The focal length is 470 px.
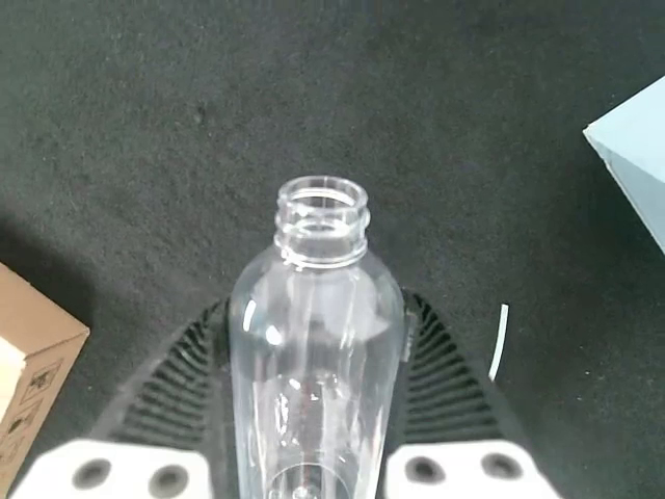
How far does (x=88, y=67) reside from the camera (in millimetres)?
276

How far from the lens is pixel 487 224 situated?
0.790 feet

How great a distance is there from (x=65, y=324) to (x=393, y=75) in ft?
0.785

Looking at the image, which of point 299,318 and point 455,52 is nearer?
point 299,318

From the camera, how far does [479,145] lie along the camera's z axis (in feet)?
0.777

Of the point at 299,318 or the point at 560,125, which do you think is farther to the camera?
the point at 560,125

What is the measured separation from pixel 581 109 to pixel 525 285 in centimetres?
8.9

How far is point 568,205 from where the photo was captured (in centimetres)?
23.2

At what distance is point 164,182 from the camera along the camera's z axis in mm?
275

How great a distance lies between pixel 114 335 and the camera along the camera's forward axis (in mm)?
295

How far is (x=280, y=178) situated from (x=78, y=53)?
0.142 m

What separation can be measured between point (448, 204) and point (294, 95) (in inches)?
3.93

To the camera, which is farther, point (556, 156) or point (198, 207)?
point (198, 207)

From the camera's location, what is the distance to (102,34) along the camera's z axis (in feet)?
0.891

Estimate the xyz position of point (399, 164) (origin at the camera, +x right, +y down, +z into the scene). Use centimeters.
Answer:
(3.8, -4.1, 24.6)

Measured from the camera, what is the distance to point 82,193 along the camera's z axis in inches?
11.32

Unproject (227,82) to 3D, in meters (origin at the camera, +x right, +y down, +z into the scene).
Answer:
(-0.055, -0.088, 0.259)
